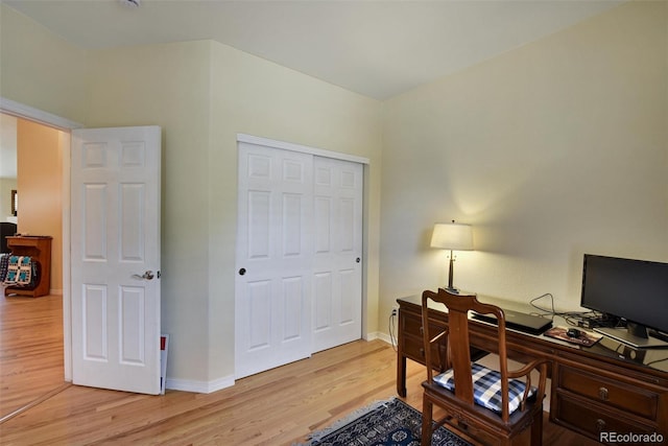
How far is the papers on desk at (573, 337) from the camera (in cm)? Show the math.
Endpoints: (550, 328), (597, 342)
True size ≈ 27.1 cm
Size in the image = √((597 − 550)² + (342 − 328)²) = 49 px
Focal length ≈ 300 px
Depth = focal length × true size / size in the image = 300 × 27.1 / 49 = 165.9 cm
